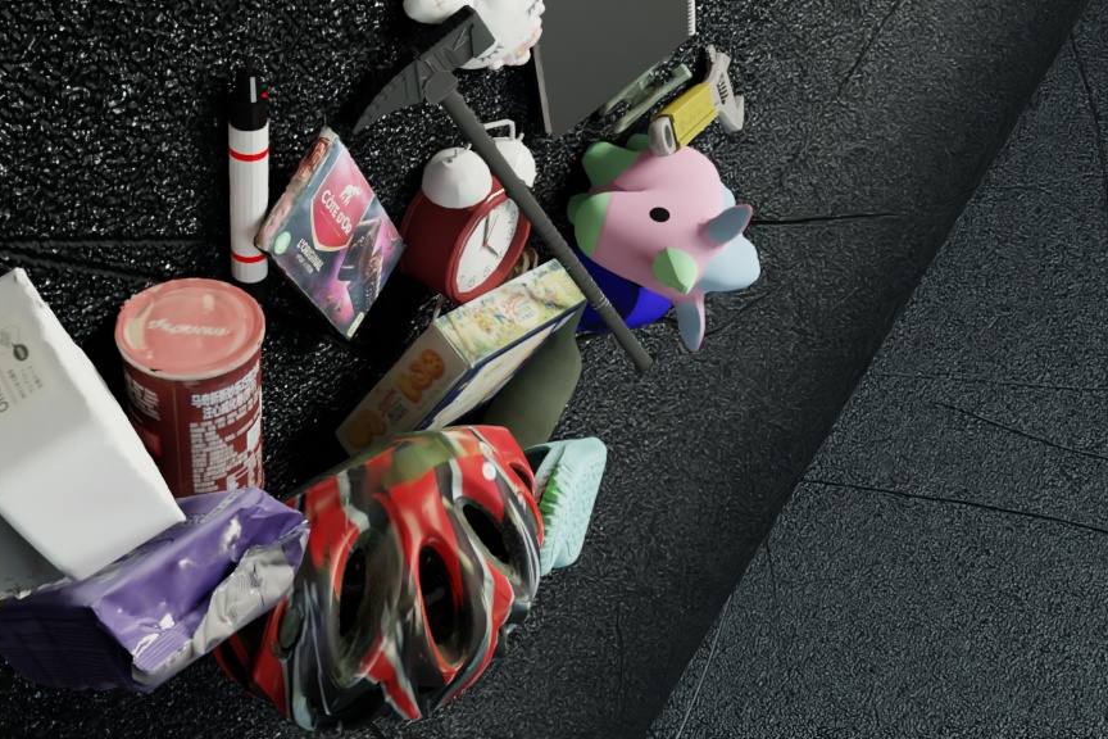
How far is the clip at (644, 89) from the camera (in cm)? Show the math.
Opposite edges: (606, 131), (690, 66)
True size across the line of sight ≈ 8.2 cm
Size in the image = √((690 - 606)² + (131 - 66)²) = 106 px
Focal length ≈ 1180 px
Depth = focal length × true size / size in the image = 1180 × 8.2 / 106 = 91.3 cm
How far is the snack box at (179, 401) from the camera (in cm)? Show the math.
Opposite edges: (186, 278), (186, 497)
True size across the line of sight ≈ 11.5 cm
Size in the image = 497 - 278 = 219 px
Depth = focal length × true size / size in the image = 1180 × 11.5 / 219 = 62.0 cm
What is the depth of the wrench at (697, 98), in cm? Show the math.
Opposite edges: (646, 131), (743, 97)
True size across the line of sight ≈ 8.5 cm
Size in the image = √((743 - 646)² + (131 - 97)²) = 103 px
Depth = focal length × true size / size in the image = 1180 × 8.5 / 103 = 97.4 cm
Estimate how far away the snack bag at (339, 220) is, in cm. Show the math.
Opposite edges: (328, 127), (348, 339)
True size across the line of sight ≈ 12.3 cm
Size in the image = √((348 - 328)² + (339 - 127)²) = 213 px
Depth = focal length × true size / size in the image = 1180 × 12.3 / 213 = 68.1 cm
